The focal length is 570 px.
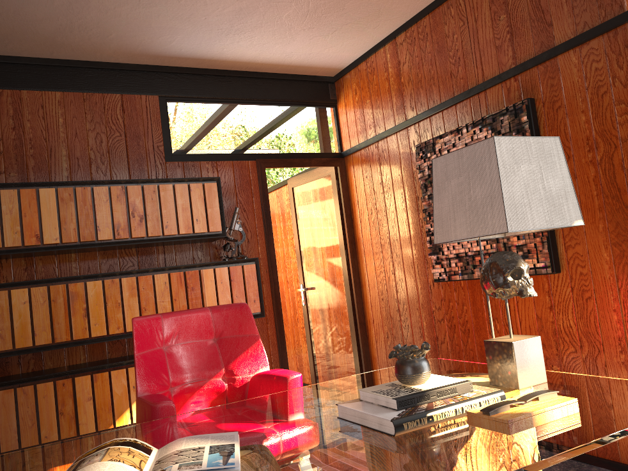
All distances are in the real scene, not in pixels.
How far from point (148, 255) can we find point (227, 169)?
82 cm

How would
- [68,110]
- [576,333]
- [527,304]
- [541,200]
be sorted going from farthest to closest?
[68,110]
[527,304]
[576,333]
[541,200]

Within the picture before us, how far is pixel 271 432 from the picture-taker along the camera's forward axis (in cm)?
153

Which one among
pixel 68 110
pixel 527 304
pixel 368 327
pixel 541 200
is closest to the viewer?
pixel 541 200

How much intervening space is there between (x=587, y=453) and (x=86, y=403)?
8.50 ft

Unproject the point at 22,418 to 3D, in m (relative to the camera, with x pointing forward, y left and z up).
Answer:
(2.98, 1.52, -0.96)

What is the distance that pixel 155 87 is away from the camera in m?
3.83

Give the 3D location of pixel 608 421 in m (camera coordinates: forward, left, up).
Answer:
(1.27, -0.66, -0.42)

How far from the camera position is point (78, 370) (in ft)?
10.3

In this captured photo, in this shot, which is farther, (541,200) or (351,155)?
(351,155)

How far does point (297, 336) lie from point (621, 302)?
3.40 meters

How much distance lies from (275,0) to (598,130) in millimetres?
1813

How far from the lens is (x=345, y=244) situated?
4445 millimetres

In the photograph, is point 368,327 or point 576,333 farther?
point 368,327

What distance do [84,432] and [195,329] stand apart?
1.01m

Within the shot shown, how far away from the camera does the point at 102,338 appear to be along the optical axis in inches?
127

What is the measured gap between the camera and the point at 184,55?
12.3 feet

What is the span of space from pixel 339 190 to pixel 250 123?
88 centimetres

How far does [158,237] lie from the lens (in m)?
3.44

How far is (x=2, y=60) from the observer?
341cm

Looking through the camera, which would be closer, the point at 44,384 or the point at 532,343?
the point at 532,343

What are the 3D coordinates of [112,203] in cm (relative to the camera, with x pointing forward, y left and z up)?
(331, 117, 18)

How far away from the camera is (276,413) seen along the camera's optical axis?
5.73 ft
